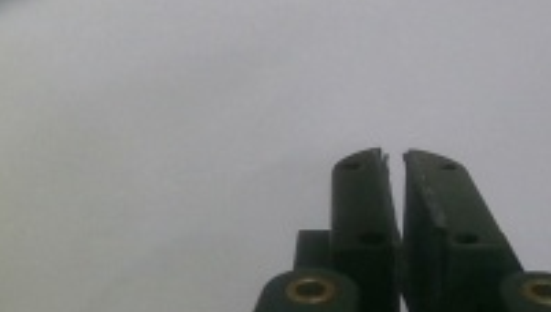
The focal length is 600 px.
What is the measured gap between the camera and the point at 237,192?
0.483ft

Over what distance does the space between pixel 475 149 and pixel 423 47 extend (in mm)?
36

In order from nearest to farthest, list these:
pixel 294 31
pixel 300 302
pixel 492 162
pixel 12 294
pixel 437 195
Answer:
pixel 300 302, pixel 437 195, pixel 12 294, pixel 492 162, pixel 294 31

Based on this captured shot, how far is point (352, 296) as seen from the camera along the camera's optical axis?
0.075m

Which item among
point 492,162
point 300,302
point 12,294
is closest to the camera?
point 300,302

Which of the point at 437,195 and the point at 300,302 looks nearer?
the point at 300,302

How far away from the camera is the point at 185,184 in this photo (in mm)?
148

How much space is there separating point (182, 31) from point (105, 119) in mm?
35

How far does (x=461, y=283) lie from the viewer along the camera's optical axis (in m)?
0.080

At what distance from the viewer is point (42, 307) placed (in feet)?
0.429

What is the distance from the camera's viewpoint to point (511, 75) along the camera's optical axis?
171mm

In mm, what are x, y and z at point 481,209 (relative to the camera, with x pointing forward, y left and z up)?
(91, -32, -8)

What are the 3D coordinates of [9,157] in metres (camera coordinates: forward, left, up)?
(0.150, 0.062, -0.001)

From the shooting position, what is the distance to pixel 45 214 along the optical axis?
5.61 inches

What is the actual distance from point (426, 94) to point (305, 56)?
0.116 feet

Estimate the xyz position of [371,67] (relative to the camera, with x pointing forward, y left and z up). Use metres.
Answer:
(0.170, -0.028, 0.025)

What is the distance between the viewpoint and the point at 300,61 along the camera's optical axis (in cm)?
17.0

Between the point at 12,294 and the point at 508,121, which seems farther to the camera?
the point at 508,121

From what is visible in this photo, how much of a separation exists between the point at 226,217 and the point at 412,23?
0.084 meters

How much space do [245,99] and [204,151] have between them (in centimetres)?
1.9

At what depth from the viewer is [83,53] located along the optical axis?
0.552ft

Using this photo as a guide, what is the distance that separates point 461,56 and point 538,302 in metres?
0.117
